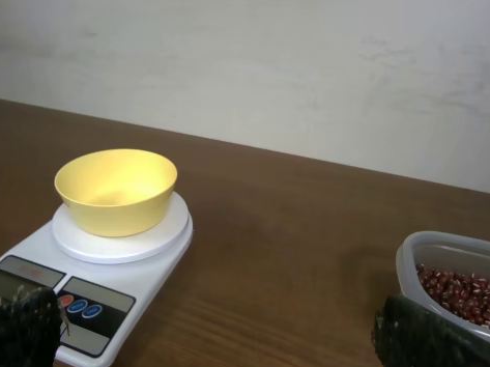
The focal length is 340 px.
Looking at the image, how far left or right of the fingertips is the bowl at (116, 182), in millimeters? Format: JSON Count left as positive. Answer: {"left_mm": 127}
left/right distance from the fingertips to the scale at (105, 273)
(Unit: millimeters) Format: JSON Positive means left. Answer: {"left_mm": 109}
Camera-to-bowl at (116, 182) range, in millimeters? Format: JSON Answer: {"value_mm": 394}
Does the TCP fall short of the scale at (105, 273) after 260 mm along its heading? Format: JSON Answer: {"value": false}
